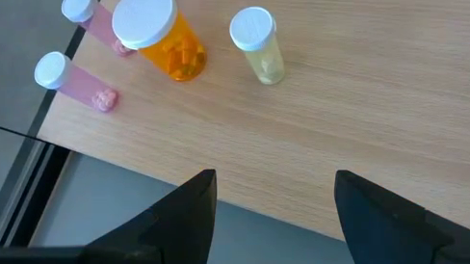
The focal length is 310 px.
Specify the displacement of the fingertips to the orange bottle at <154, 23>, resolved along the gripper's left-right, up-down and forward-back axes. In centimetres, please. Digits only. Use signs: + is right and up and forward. -7.0, 5.0, 11.1
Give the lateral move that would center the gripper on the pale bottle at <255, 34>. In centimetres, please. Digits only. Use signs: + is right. -0.6
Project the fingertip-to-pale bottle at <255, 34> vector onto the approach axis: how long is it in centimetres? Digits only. 9.1
